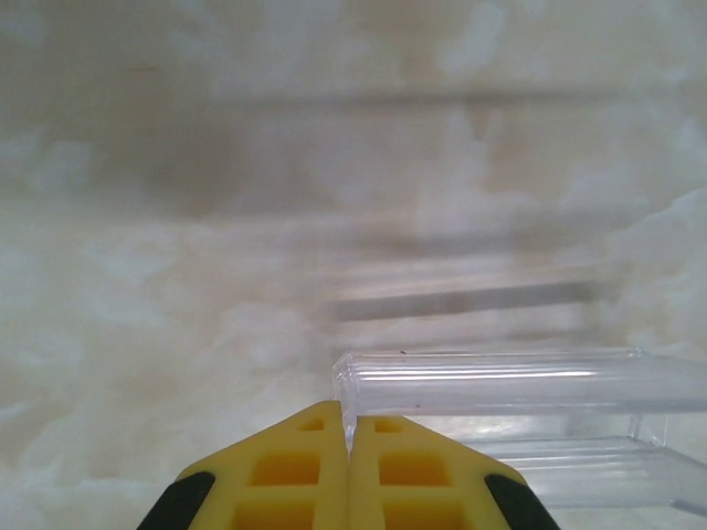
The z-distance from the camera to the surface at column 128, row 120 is one hundred thirty-one millimetres.
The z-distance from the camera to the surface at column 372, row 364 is one hundred fifty-four millimetres.
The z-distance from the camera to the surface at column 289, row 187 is one hundred forty millimetres.
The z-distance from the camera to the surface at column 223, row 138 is one hundred thirty-five millimetres.
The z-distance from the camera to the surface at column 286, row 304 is one hundred forty-eight millimetres.
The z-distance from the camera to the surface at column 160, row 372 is one hundred forty-nine millimetres.
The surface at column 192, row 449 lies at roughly one hundred fifty-six millimetres from the camera.
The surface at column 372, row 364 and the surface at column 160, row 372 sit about seventy-three millimetres from each other.
